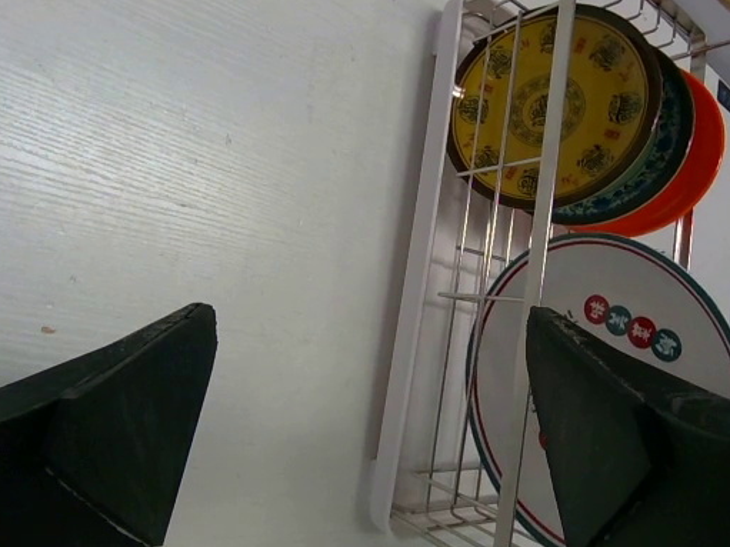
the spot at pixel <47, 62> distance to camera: 304 millimeters
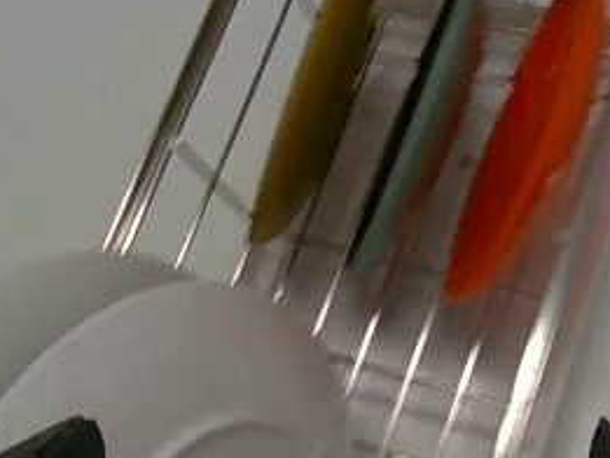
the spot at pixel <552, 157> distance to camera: 315 millimeters
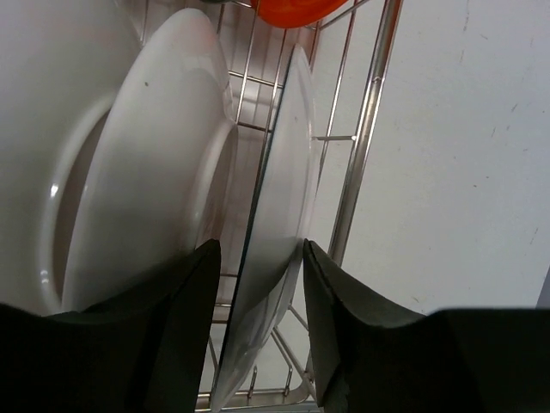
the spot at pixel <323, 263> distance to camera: 114 millimeters
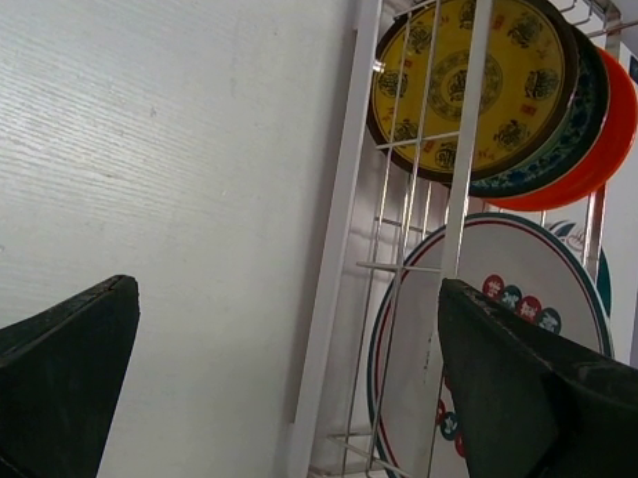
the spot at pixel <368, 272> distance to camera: 462 millimeters
